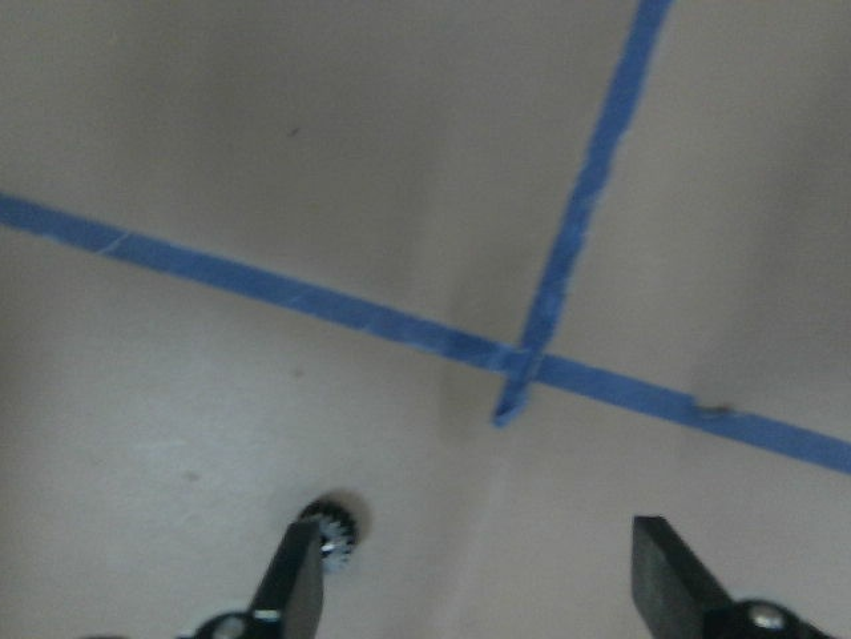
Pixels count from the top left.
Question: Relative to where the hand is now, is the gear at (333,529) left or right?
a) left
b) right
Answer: a

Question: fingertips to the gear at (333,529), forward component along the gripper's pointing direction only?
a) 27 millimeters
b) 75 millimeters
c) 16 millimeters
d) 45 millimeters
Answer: d

